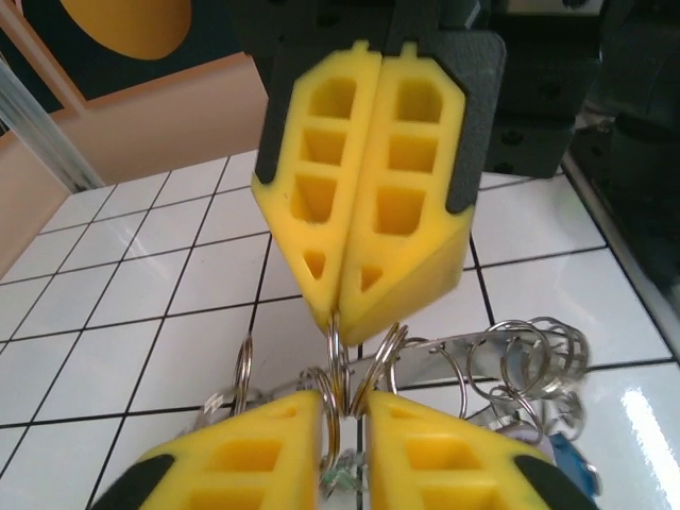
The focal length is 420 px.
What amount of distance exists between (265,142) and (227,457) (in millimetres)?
67

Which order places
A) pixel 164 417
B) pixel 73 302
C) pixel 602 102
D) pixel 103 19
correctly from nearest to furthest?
pixel 602 102, pixel 164 417, pixel 73 302, pixel 103 19

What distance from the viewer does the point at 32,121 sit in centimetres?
66.7

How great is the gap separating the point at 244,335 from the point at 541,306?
241 mm

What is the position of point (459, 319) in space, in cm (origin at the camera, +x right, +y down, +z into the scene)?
(9.2, 4.7, 31.8)

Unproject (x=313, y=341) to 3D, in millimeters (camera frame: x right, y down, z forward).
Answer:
(-20, 69, 342)

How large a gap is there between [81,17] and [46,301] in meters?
0.395

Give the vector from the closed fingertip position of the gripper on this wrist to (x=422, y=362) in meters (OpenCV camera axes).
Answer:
(0.059, 0.041, 0.207)

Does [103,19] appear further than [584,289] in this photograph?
Yes

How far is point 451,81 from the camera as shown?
0.090m

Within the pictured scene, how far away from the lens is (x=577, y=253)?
329 millimetres

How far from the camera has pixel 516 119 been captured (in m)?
0.127

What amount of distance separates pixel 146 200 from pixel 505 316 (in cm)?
50.9

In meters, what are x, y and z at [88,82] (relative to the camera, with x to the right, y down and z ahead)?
(-0.384, -0.269, 0.641)

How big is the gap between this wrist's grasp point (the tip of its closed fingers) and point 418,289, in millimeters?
32

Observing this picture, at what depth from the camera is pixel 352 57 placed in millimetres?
96

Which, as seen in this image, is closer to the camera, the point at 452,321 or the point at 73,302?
the point at 452,321

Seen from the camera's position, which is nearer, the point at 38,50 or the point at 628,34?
the point at 628,34

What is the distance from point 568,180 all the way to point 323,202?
36.9 centimetres

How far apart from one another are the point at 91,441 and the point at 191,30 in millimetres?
528

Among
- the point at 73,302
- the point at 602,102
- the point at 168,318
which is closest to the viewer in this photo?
the point at 602,102

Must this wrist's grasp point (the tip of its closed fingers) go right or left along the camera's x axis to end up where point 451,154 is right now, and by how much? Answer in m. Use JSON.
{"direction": "right", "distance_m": 0.022}

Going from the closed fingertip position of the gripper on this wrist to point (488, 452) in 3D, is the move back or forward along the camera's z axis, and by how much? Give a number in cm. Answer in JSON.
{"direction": "back", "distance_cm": 2.9}

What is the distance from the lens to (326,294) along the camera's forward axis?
0.090 m

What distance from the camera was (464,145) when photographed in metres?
0.087

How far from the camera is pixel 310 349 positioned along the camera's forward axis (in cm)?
33.8

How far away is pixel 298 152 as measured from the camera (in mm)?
96
